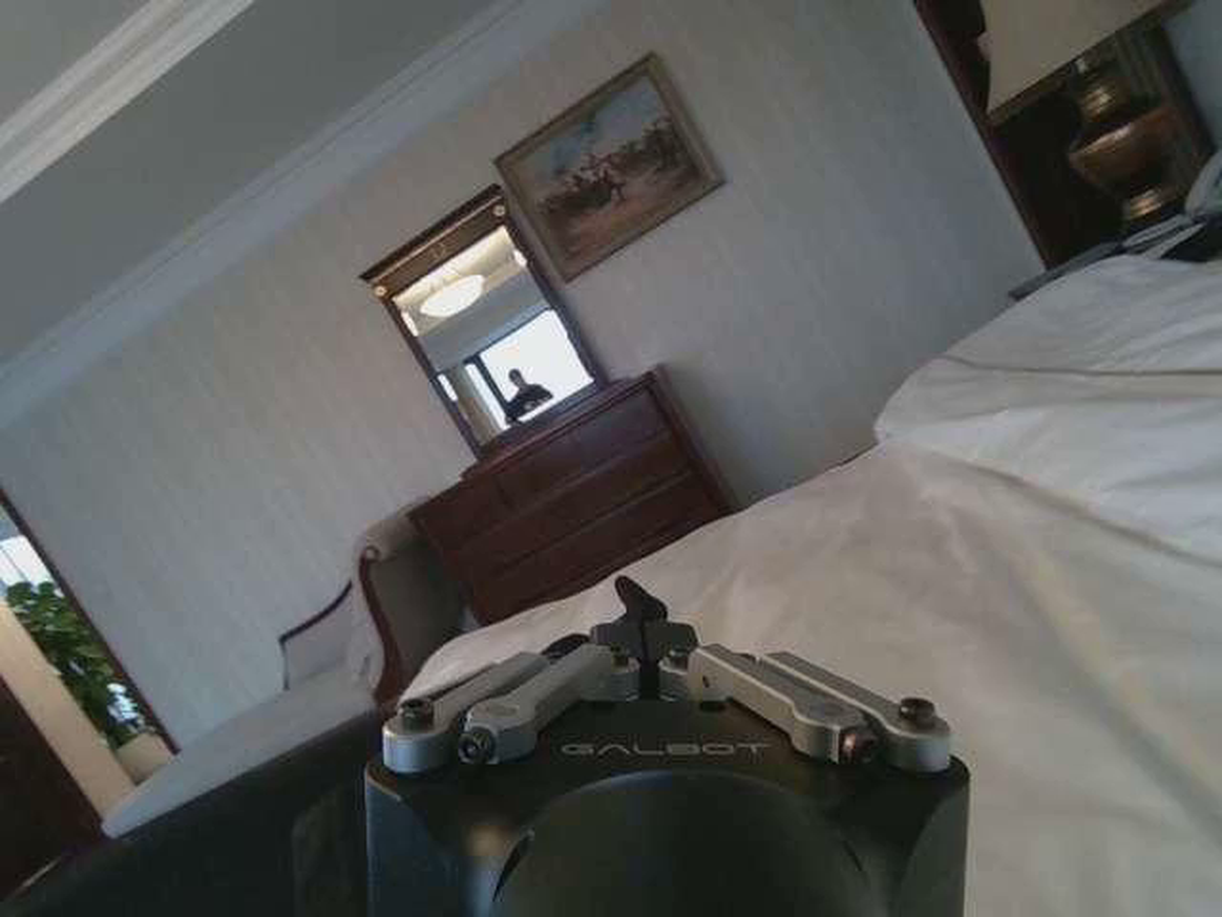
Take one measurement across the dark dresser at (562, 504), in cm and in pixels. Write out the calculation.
Actual span ≈ 113.4 cm
Endpoints: (447, 567), (689, 437)
Apparent span = √((689 − 447)² + (567 − 437)²) = 275 px
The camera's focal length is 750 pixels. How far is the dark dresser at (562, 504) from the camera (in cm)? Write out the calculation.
Distance from the camera = focal length × actual span ÷ apparent span = 750 × 113.4 ÷ 275 = 309.3 cm
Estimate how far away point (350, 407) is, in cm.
352.6
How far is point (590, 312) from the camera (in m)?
3.300
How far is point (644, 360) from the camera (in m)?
3.306
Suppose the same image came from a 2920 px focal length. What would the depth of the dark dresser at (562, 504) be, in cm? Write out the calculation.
Distance from the camera = focal length × actual span ÷ apparent span = 2920 × 113.4 ÷ 275 = 1204.1 cm
